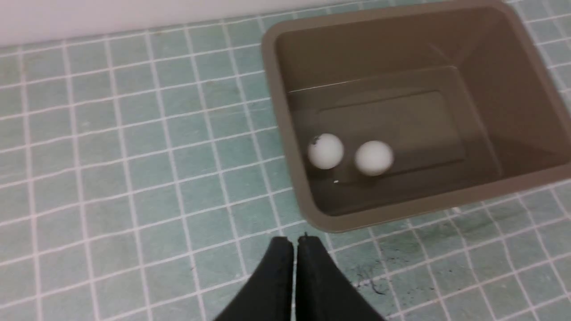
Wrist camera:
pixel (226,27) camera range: 530 millimeters
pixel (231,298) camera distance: 403 millimeters
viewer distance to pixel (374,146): 436 millimeters
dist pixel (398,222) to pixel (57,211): 364 millimeters
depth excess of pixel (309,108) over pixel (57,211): 79 millimeters
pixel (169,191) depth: 437 millimeters
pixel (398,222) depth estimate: 459 millimeters
